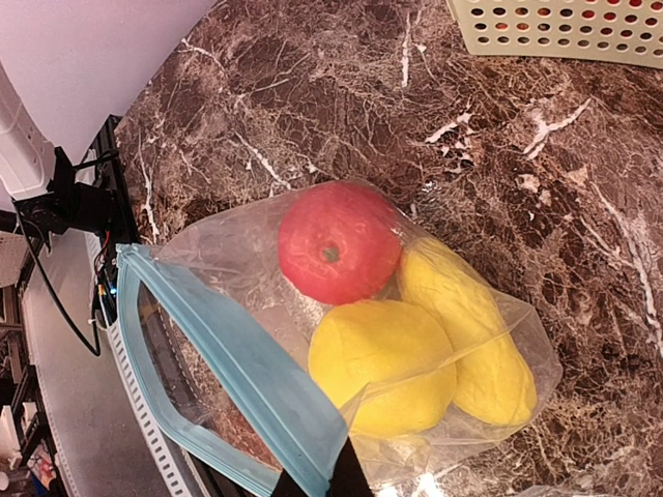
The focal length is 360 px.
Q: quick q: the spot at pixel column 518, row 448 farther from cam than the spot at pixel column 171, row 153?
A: no
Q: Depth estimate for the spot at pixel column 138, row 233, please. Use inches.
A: 15.8
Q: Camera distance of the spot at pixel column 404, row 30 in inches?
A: 10.4
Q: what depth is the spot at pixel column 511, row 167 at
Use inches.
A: 8.3
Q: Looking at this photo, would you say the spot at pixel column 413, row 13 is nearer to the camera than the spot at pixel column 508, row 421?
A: no
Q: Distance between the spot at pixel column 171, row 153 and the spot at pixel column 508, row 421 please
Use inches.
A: 16.6
